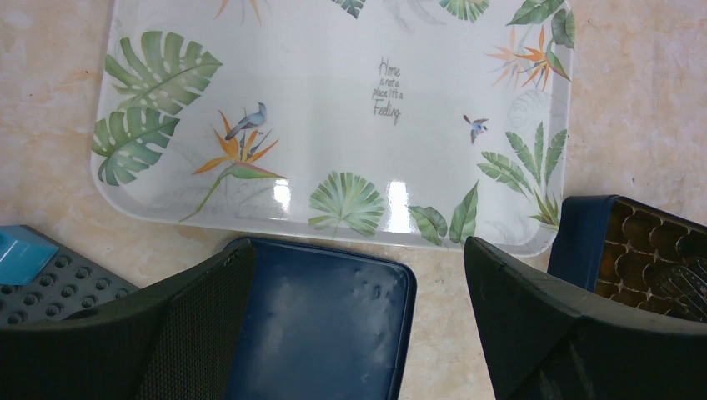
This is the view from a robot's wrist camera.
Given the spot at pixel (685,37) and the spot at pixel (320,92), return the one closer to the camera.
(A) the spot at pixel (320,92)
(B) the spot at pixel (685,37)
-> (A)
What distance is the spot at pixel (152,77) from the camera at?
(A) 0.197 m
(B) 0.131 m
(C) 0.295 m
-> (C)
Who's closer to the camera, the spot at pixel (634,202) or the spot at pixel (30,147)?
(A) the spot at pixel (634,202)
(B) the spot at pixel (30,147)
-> (B)
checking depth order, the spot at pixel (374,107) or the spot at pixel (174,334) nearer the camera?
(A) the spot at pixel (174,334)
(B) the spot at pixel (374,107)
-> (A)
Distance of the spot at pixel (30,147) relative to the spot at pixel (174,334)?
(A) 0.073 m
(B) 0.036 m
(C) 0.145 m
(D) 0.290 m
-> (D)
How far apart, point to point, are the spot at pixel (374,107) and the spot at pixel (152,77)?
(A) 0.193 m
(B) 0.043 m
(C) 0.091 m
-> (A)
